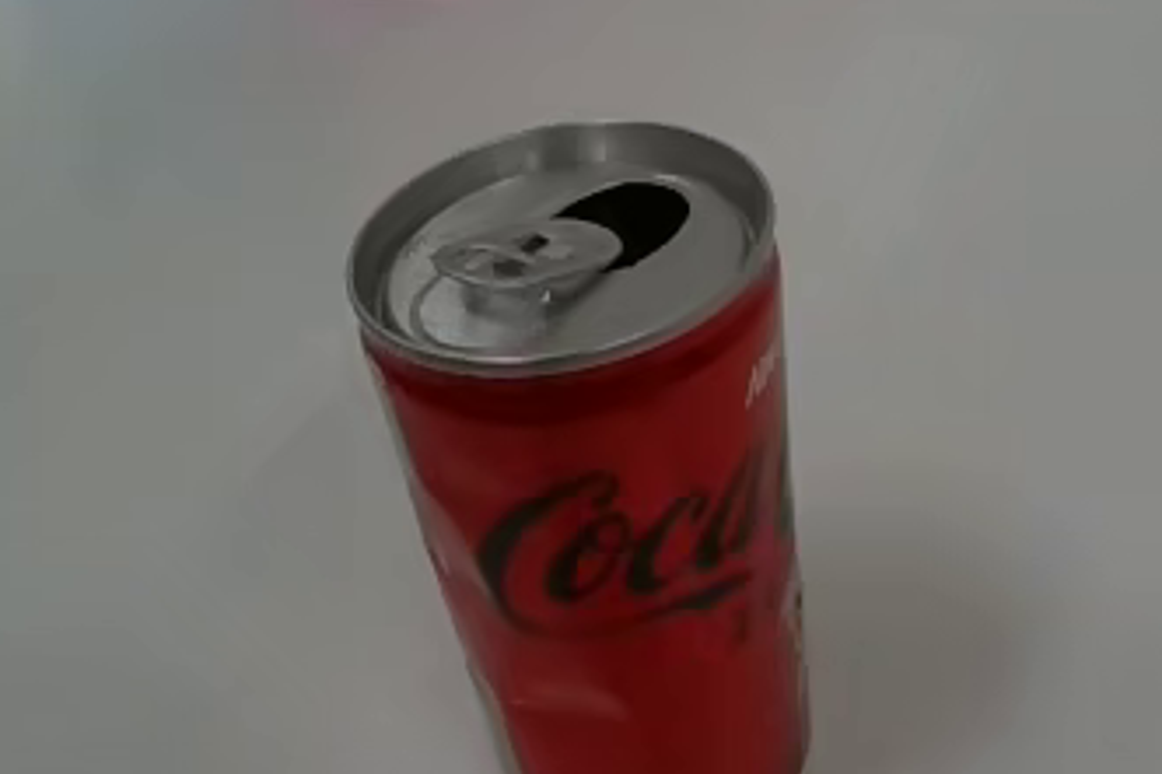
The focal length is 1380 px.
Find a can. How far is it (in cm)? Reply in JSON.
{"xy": [582, 394], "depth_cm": 15.3}
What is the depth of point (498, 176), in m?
0.184
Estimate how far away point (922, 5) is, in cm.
41.7
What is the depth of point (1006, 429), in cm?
27.6
